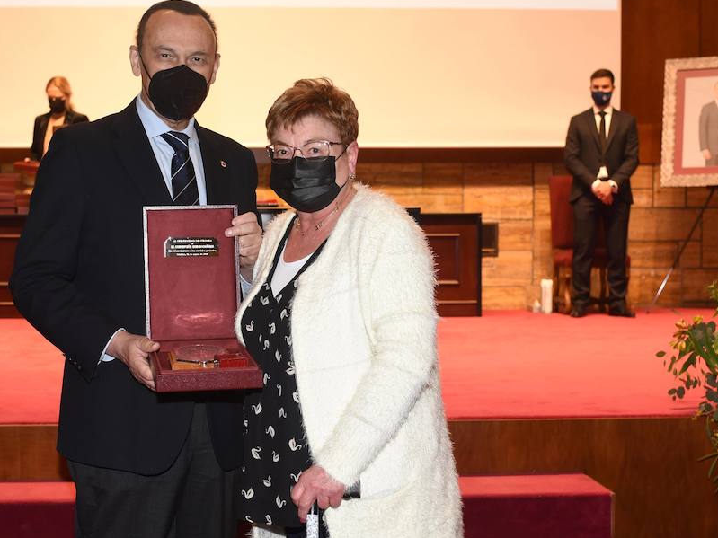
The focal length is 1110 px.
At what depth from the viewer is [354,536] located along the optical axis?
1779mm

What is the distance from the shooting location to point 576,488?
329 cm

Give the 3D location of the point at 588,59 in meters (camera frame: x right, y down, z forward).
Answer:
(1.53, -1.41, 7.62)

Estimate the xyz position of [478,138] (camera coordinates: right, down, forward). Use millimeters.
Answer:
(803, -883, 7611)

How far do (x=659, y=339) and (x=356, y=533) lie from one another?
4301 millimetres

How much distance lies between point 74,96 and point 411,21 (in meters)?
2.31

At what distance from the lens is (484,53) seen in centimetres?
755

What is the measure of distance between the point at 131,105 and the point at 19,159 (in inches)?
220

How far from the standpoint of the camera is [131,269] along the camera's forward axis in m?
1.92

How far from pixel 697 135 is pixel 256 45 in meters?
2.92

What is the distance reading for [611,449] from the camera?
11.3 feet

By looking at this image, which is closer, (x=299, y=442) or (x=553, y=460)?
(x=299, y=442)

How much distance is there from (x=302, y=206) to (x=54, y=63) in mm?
5884

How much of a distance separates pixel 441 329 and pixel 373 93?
194cm

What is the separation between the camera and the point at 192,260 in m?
1.76

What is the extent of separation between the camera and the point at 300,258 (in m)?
1.87

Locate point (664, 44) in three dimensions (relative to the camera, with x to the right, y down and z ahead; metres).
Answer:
(2.09, -1.55, 7.86)

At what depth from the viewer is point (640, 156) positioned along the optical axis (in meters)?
7.85

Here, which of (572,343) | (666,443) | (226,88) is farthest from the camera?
(226,88)

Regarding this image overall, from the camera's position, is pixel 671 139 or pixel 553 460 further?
pixel 671 139

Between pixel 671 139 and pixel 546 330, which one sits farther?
pixel 671 139

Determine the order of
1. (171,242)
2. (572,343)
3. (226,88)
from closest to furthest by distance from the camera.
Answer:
(171,242) < (572,343) < (226,88)

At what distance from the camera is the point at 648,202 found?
7879mm
